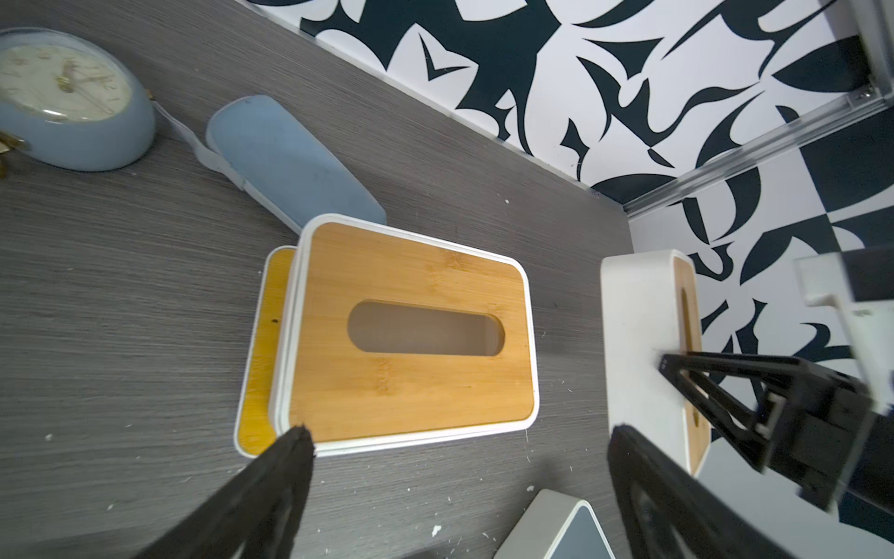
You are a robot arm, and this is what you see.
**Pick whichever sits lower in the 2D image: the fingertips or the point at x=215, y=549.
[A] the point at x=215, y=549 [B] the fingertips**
A

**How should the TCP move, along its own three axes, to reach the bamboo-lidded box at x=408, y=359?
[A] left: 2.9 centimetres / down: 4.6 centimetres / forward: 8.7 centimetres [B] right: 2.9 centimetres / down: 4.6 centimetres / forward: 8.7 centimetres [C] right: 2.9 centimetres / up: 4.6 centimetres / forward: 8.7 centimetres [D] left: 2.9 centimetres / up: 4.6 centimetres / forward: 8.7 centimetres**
A

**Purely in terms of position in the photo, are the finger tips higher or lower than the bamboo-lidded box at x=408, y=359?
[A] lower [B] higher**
A

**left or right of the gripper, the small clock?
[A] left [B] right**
A

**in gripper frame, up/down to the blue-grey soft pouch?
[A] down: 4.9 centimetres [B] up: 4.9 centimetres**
B

